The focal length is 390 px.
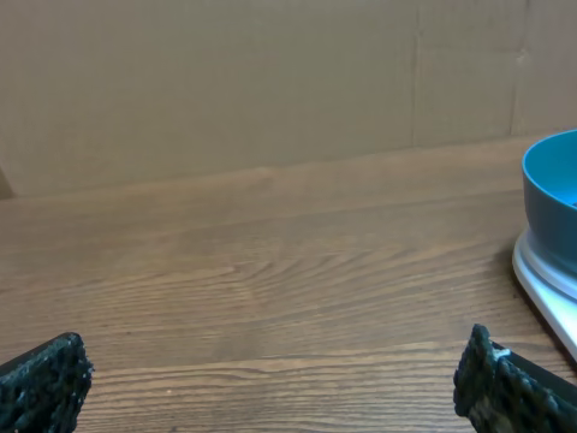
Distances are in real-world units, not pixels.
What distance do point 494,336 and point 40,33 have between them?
644mm

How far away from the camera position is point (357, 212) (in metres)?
0.46

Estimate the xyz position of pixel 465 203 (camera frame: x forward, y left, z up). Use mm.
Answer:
(447, -202, 14)

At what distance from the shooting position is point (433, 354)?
0.28m

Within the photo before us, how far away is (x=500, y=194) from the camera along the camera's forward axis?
0.45m

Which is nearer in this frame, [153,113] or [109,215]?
[109,215]

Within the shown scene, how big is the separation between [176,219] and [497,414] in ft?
1.54

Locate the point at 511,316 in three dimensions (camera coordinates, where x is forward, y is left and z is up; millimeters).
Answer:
(304, -173, -78)

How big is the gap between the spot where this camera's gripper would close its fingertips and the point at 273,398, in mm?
197

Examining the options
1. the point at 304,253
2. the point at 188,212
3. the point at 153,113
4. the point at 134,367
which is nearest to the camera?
the point at 134,367

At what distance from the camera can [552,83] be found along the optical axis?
1.847 ft

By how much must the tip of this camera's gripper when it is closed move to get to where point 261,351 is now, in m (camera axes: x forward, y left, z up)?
(0.210, 0.018, -0.072)

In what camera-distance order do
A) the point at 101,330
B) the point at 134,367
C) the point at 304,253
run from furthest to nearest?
the point at 304,253
the point at 101,330
the point at 134,367

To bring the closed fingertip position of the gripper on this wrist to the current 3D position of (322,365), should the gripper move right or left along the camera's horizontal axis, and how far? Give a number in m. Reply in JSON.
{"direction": "right", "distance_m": 0.028}

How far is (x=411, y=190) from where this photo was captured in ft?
1.61

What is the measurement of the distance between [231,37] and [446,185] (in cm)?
34.5

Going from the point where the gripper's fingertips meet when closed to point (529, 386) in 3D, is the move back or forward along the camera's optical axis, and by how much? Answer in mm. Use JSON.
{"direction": "back", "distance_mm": 23}

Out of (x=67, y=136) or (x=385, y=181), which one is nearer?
(x=385, y=181)

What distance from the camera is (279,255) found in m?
0.41

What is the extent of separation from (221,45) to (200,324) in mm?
383

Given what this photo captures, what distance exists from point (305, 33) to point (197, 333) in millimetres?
413

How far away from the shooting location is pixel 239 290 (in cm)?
37.1

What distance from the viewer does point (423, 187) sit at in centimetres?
49.6

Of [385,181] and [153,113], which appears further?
[153,113]

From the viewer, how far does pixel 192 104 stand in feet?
1.89

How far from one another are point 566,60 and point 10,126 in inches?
32.52

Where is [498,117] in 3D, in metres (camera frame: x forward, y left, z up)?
(0.587, -0.314, 0.148)
